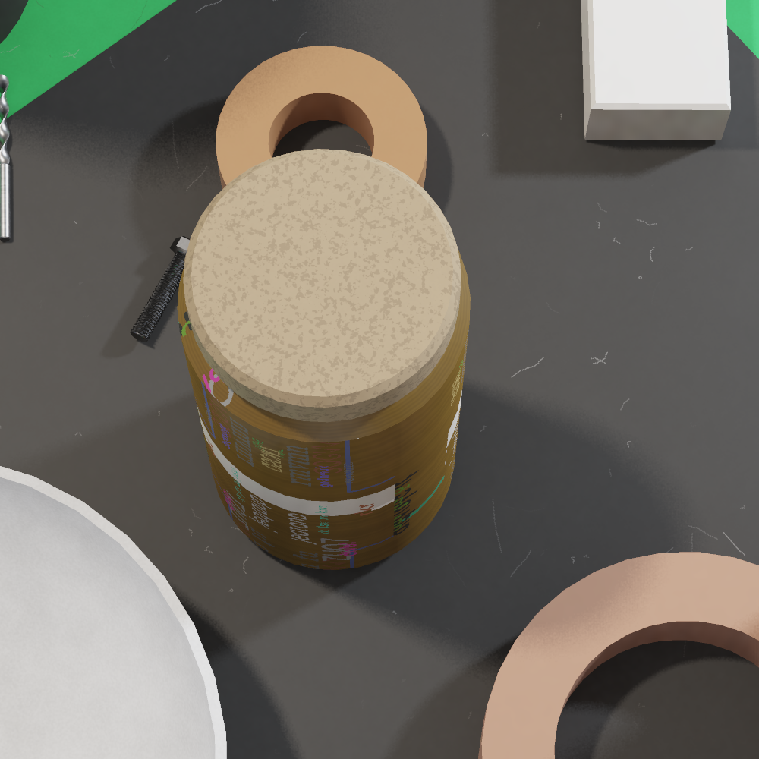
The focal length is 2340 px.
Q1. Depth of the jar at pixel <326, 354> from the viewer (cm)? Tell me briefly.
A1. Somewhere near 54.6 centimeters.

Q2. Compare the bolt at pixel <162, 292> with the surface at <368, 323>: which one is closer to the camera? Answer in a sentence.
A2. It's the surface at <368, 323>.

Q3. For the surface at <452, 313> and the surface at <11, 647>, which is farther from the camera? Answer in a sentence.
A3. The surface at <11, 647> is the more distant one.

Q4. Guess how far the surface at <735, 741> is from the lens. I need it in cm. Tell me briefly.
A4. Approximately 66.5 centimeters.

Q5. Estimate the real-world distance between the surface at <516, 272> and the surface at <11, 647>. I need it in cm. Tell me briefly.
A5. Looks like 18.8 centimeters.

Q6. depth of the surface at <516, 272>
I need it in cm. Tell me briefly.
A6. About 71.1 centimeters from the camera.

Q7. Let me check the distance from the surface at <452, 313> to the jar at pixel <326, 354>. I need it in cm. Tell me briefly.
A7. Around 3.1 centimeters, point to point.

